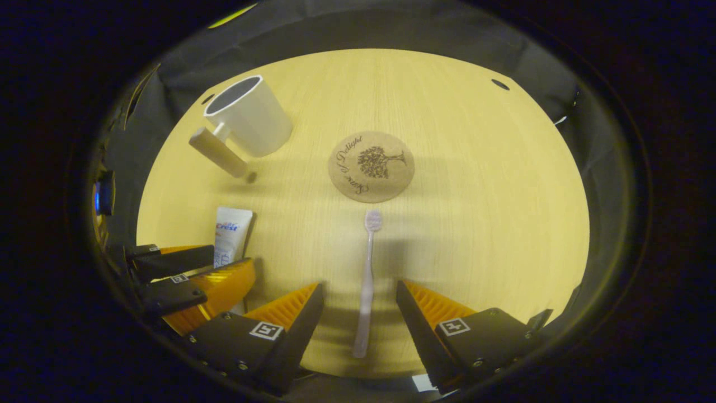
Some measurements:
(1) Say the depth of the coaster at (x=371, y=166). I need it in inches. Format: JSON
Solution: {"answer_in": 6.8}
(2) Next, the distance between point (x=273, y=256) and the coaster at (x=371, y=166). I need it in inches. Format: JSON
Solution: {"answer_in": 5.5}
(3) Depth reading at the toothbrush at (x=366, y=279)? I need it in inches. Format: JSON
Solution: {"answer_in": 5.6}
(4) What's the distance to point (x=265, y=218) from the camera position? I need it in inches. Format: JSON
Solution: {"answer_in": 6.6}
(5) What's the camera depth reading for point (x=391, y=144)? I need it in inches. Format: JSON
Solution: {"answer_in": 7.1}
(6) Of point (x=273, y=256) and point (x=296, y=112), which one is farther from the camera? Format: JSON
Solution: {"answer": "point (x=296, y=112)"}
